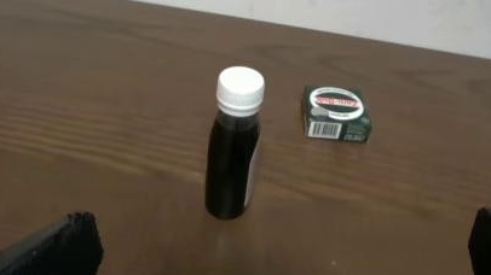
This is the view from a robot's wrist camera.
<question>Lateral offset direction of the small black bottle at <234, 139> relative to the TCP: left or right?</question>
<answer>left</answer>
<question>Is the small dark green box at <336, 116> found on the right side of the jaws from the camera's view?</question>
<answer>yes</answer>
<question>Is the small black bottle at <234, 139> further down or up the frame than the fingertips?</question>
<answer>up</answer>
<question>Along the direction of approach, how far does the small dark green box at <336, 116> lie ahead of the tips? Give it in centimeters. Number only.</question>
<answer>26.2</answer>
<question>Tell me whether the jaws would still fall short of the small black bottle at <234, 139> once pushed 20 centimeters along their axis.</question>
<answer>no</answer>
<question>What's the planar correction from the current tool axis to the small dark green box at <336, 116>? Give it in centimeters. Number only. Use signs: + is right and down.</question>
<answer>5.9, 11.6</answer>
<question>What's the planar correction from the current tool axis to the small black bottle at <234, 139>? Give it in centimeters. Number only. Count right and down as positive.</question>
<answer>-2.7, 6.9</answer>
